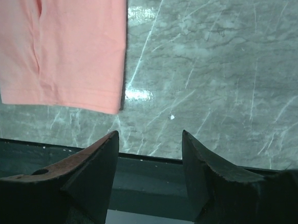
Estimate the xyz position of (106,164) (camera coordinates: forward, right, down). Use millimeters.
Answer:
(116, -24, 30)

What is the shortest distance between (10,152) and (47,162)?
0.078 metres

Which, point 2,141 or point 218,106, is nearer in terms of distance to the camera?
point 218,106

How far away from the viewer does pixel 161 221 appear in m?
0.377

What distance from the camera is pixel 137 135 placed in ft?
1.089

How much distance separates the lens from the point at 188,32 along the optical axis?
0.270 metres

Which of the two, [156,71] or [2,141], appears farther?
[2,141]

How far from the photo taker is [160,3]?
26.7 centimetres

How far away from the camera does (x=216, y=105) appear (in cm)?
29.3

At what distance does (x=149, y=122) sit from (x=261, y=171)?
196 millimetres

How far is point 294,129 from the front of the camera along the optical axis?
28.2cm

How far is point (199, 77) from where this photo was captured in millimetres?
286

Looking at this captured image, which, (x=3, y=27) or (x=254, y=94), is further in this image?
(x=3, y=27)

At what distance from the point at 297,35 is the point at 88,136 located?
1.119 ft

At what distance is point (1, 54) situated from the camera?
0.333 metres

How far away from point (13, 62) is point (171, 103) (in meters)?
0.266

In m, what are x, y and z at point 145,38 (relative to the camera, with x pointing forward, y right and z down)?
(0.284, -0.005, -0.104)

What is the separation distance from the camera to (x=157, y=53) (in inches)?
11.29

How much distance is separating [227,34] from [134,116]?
18.0 cm

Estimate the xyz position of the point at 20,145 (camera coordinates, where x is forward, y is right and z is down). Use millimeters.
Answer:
(383, -241, 63)

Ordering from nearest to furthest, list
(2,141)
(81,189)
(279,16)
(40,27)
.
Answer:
(81,189)
(279,16)
(40,27)
(2,141)

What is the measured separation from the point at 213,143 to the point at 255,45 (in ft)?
0.500

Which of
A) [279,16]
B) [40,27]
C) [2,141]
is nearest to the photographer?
[279,16]
